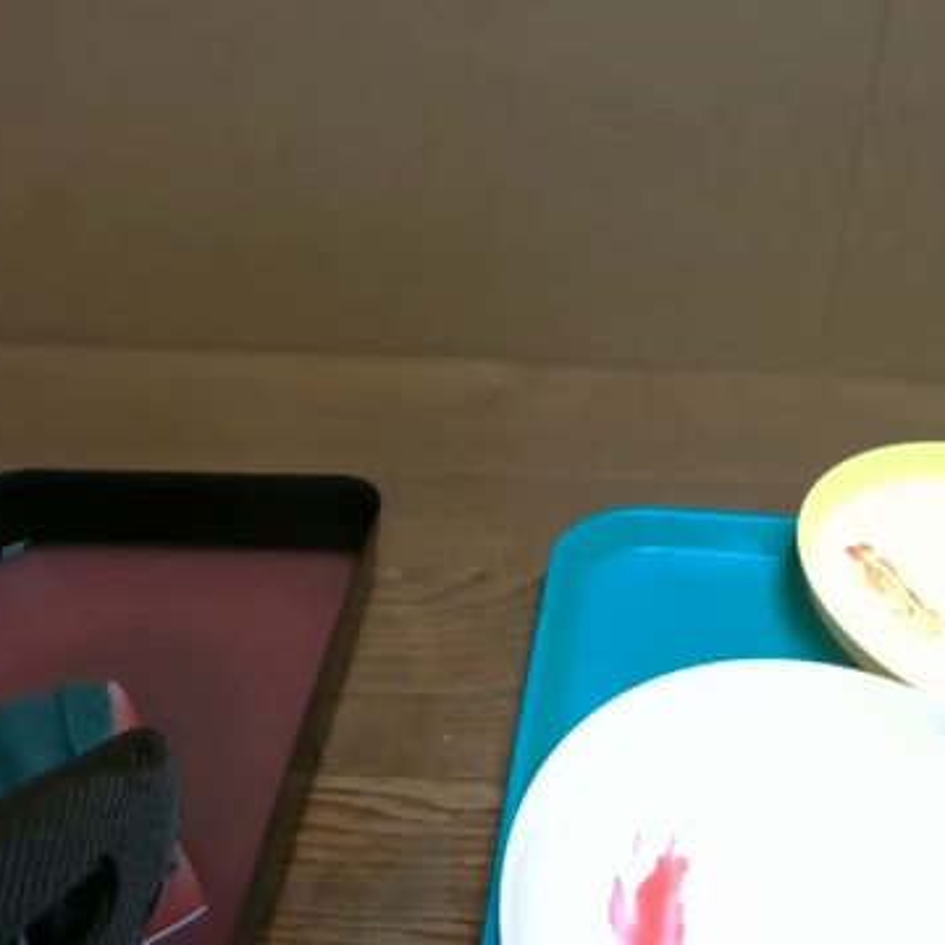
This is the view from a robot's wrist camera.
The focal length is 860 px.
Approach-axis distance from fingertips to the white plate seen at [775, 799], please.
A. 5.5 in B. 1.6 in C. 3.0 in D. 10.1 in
A.

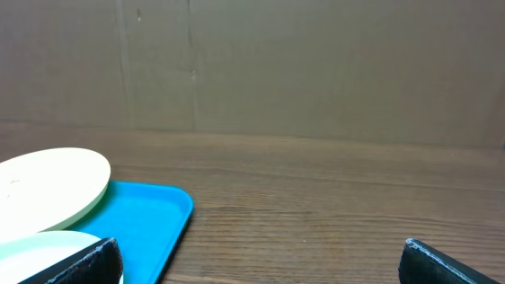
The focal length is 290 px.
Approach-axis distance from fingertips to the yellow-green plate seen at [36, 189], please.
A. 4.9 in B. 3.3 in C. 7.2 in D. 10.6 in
D.

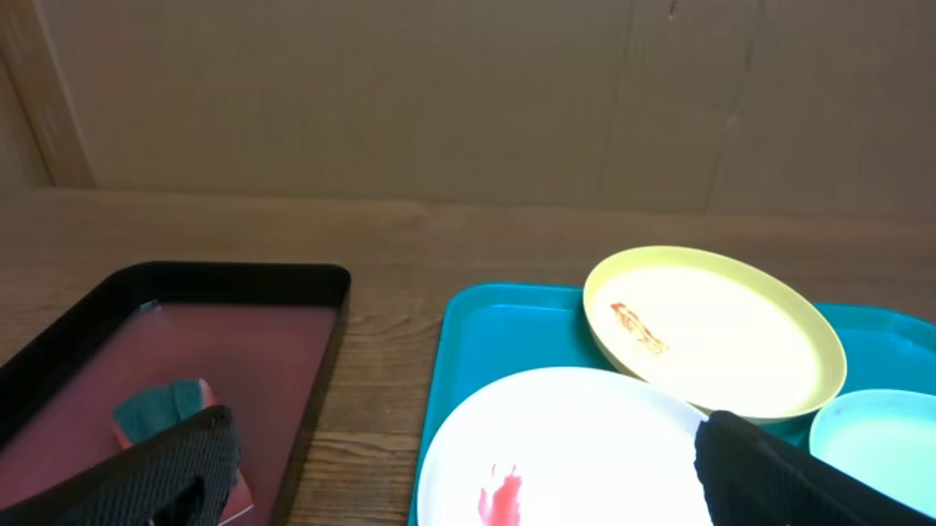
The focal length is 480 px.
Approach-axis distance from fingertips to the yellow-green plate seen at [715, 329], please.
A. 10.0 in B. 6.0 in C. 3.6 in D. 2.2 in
A.

